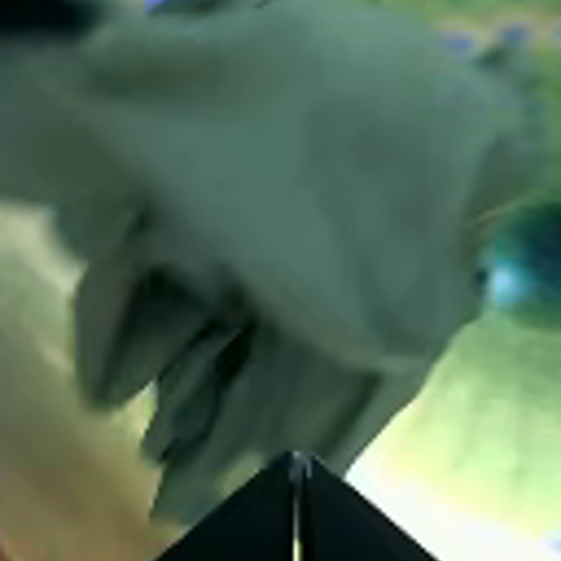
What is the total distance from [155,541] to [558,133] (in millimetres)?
370

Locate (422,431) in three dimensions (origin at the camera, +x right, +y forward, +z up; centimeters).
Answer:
(7.7, 53.7, -8.2)

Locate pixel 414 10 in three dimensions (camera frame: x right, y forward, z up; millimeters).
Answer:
(96, 745, 193)

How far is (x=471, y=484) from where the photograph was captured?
1.694 ft

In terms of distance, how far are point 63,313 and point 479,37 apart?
35.2 cm

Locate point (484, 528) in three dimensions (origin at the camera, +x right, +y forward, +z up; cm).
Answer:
(10.4, 50.2, -12.6)

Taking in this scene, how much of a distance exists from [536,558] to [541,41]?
38.1cm

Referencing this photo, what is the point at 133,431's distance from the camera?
1.776 ft

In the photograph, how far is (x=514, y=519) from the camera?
1.652ft

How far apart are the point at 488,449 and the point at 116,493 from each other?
0.653 ft

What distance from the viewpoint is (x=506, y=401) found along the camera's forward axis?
54.6 centimetres

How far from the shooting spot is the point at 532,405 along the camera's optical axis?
1.778 ft

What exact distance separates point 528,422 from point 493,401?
2.3 cm

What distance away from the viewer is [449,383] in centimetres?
55.4

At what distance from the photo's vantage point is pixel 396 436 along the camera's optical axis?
536mm

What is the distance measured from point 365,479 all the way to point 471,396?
78mm

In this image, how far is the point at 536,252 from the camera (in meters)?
0.606

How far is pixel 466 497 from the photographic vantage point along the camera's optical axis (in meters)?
0.513
